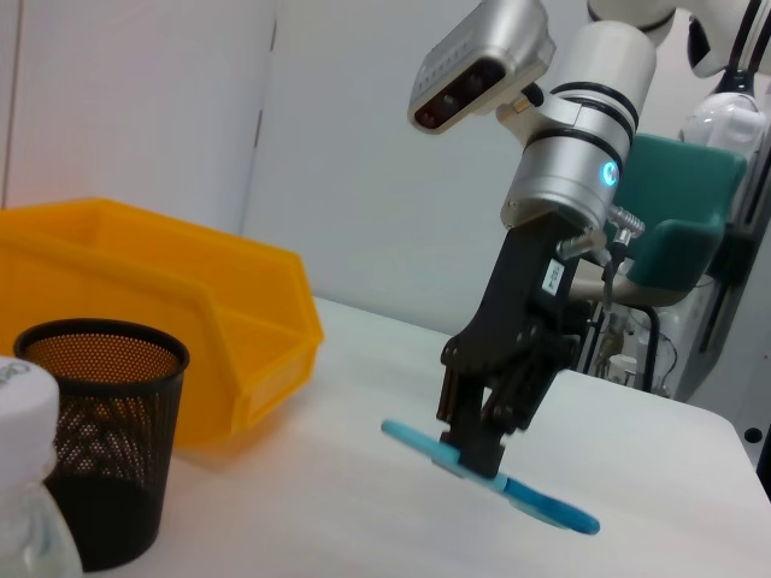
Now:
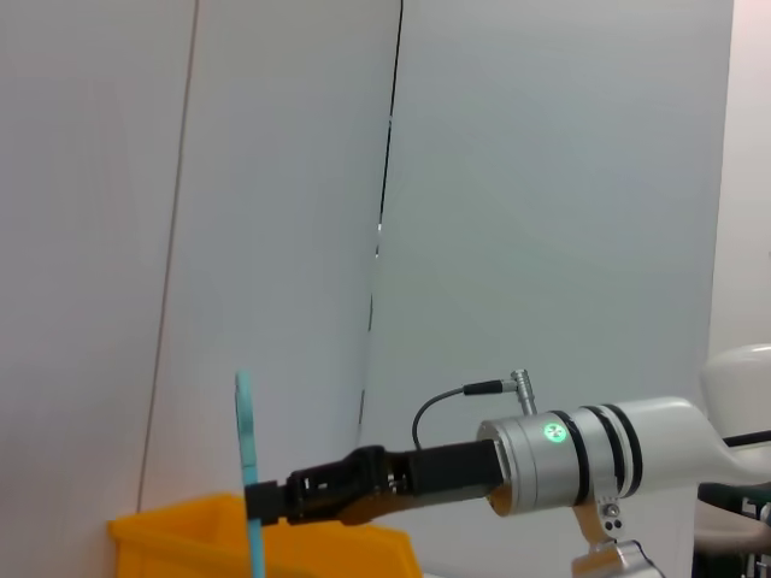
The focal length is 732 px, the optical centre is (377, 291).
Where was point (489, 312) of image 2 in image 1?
[406, 32]
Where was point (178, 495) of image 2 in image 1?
[50, 194]
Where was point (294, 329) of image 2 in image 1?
[185, 22]
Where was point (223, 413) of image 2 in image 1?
[100, 110]
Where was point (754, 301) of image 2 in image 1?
[662, 60]
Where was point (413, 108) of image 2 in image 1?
out of view
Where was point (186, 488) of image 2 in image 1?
[59, 187]
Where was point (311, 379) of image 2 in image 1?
[203, 86]
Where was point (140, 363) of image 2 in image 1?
out of view
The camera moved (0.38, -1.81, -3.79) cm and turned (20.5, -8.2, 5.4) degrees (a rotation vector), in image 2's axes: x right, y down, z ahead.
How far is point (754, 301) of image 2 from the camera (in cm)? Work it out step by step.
Match in image 1: (662, 60)
Lens distortion: small
With the camera's turn undone = (662, 60) rotated by (-20.5, 8.2, -5.4) degrees = (760, 292)
Shift in y = 292 - 301 = -9 px, too small to triangulate
Depth: about 230.0 cm
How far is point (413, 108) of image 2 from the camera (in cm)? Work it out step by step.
Match in image 1: out of view, so can't triangulate
Depth: about 94.6 cm
